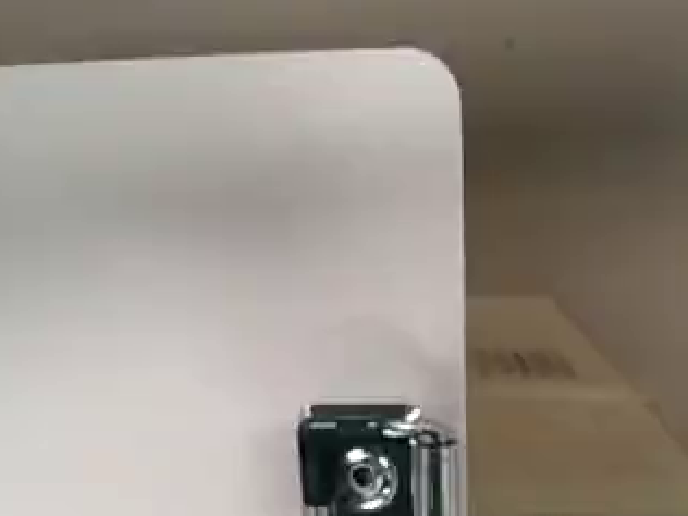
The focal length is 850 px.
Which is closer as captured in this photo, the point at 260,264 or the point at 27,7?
the point at 260,264

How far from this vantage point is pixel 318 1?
1.847 feet

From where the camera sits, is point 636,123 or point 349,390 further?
point 636,123

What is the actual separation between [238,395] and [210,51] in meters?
0.446

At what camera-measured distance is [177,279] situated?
0.512 ft

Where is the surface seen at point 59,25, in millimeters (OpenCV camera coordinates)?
(-175, -143, 564)

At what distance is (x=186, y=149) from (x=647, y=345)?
52.9 centimetres

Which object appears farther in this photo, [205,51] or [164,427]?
[205,51]

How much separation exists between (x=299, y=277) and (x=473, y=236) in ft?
1.482

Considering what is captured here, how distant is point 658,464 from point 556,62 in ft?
1.062

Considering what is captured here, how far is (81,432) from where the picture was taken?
160 millimetres

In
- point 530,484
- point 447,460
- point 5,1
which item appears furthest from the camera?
point 5,1

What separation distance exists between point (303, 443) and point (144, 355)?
0.036m

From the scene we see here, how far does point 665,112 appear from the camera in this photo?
0.579m

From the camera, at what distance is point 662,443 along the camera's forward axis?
13.93 inches

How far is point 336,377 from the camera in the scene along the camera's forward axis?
15.2cm

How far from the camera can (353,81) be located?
0.151 meters

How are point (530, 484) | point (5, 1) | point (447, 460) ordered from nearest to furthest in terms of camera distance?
point (447, 460) → point (530, 484) → point (5, 1)

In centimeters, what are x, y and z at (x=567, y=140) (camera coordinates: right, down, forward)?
(15.4, -8.1, 58.2)

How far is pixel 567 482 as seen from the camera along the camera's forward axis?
1.021 feet

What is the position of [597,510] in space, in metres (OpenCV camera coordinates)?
(0.092, 0.091, 0.291)

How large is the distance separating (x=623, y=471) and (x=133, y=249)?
0.241 meters

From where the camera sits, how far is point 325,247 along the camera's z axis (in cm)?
15.2
